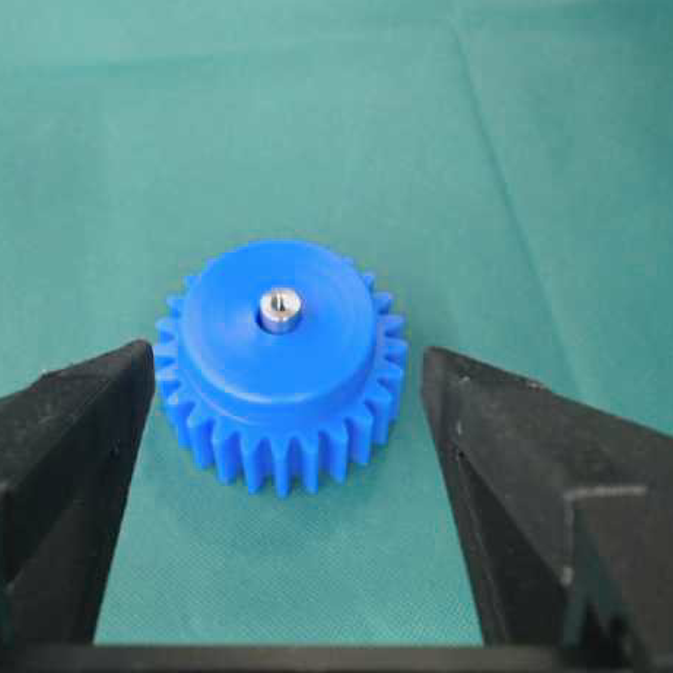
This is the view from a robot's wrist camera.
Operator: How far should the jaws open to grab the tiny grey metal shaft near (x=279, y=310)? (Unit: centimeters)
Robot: Around 1.3 cm across.
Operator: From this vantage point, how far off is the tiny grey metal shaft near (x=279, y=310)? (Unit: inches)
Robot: About 11.1 in from the camera.
